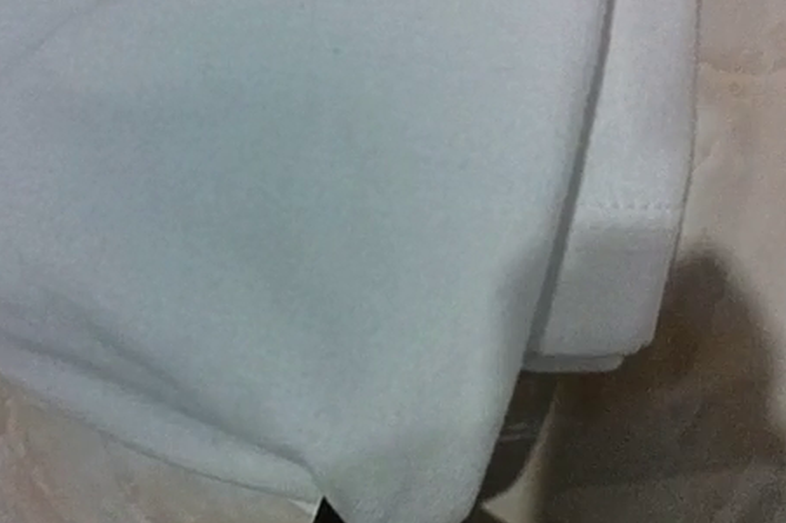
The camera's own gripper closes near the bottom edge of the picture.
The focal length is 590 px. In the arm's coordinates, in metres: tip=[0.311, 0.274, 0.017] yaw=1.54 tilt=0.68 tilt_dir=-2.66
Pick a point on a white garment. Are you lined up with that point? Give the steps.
White garment: pixel (204, 92)
Going straight down, the gripper lands at: (369, 508)
Gap right in the image ≈ -0.030 m
Gap up in the image ≈ 0.076 m
Image right, in the arm's axes = (cos(yaw), sin(yaw)) = (cos(1.54), sin(1.54)) = (0.031, 1.000)
Image up, in the arm's axes = (-sin(yaw), cos(yaw)) = (-1.000, 0.031)
Move = gap right · image right + gap up · image up = -0.030 · (0.031, 1.000) + 0.076 · (-1.000, 0.031) = (-0.077, -0.028) m
Target = tip + move = (0.311, 0.274) + (-0.077, -0.028) = (0.234, 0.246) m
Distance to move = √((-0.077)² + (-0.028)²) = 0.082 m
Lined up (within 0.02 m)? 0.082 ≥ 0.02, so no
